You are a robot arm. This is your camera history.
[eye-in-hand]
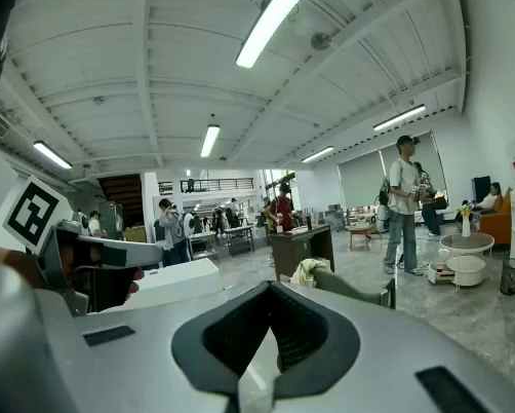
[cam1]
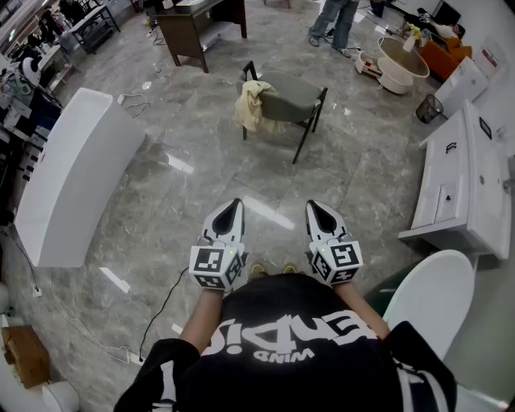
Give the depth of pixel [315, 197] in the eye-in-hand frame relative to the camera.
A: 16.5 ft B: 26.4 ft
A
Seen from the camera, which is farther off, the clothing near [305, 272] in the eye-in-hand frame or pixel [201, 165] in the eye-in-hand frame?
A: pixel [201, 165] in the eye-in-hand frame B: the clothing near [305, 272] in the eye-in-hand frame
A
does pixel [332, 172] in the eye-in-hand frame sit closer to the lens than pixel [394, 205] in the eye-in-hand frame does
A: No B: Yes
A
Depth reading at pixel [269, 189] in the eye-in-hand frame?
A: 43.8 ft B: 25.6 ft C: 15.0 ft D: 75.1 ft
C
